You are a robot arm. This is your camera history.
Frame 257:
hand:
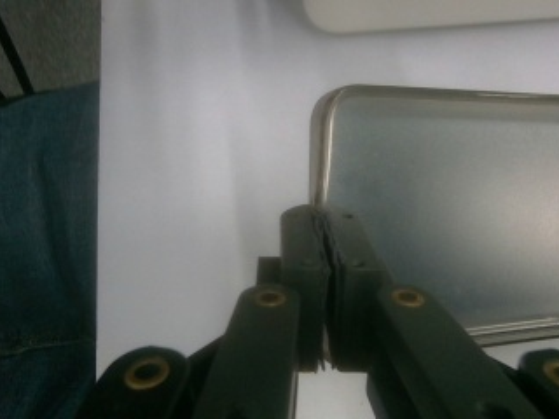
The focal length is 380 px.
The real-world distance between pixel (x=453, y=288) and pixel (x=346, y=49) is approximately 14 centimeters.
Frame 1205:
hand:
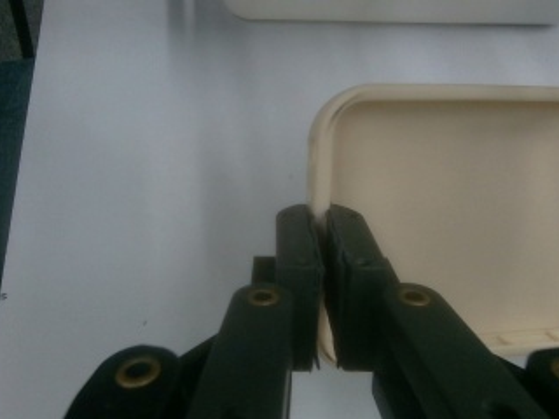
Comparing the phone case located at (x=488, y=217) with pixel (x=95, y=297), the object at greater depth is pixel (x=95, y=297).
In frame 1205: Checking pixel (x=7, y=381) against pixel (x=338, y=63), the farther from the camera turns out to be pixel (x=338, y=63).
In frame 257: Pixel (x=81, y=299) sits 24 centimeters from the camera.
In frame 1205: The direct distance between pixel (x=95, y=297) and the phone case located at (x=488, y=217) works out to 17 centimeters.
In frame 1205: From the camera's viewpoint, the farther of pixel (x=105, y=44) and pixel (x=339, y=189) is pixel (x=105, y=44).
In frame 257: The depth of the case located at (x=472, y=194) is 16 centimeters.
